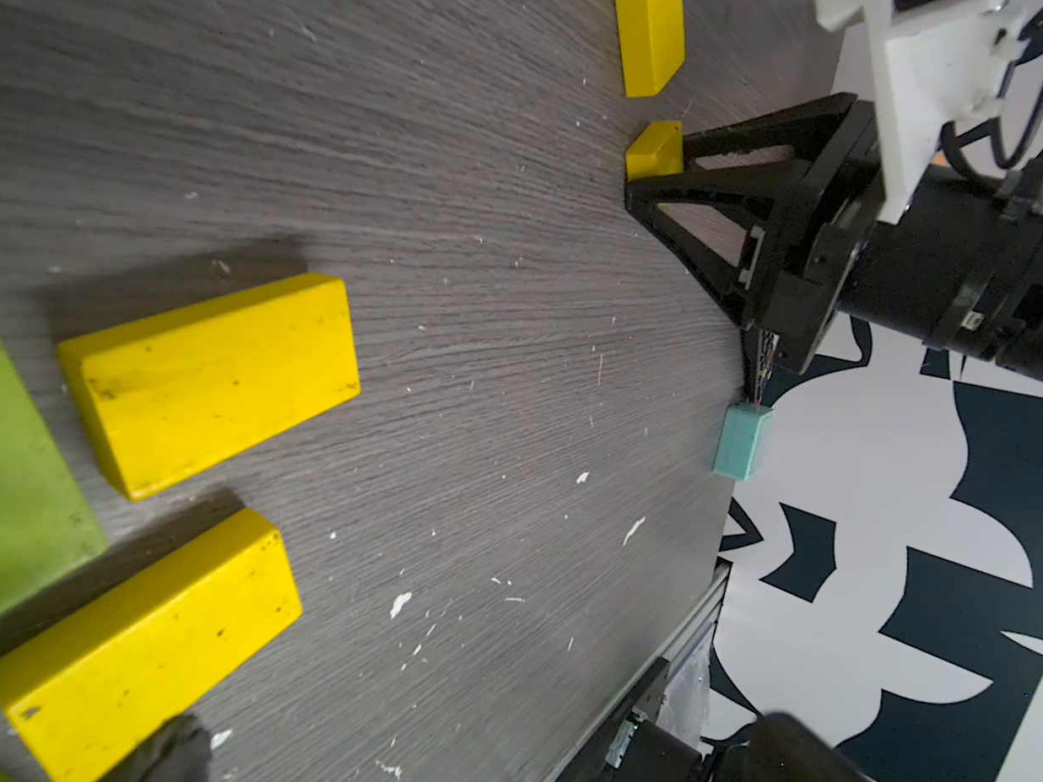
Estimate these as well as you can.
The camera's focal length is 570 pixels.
**Question:** Would the small yellow block at pixel [125, 665] make it through a 0.8 in-wide passage? Yes or no?
**Answer:** No

**Question:** Between the light blue block at pixel [743, 418] and the small yellow block at pixel [125, 665], which is further from where the shot was taken?
**Answer:** The light blue block

**Question:** Compute the norm of the vector from the small yellow block at pixel [125, 665] to the light blue block at pixel [743, 418]. No need to be exact.
**Answer:** 20 in

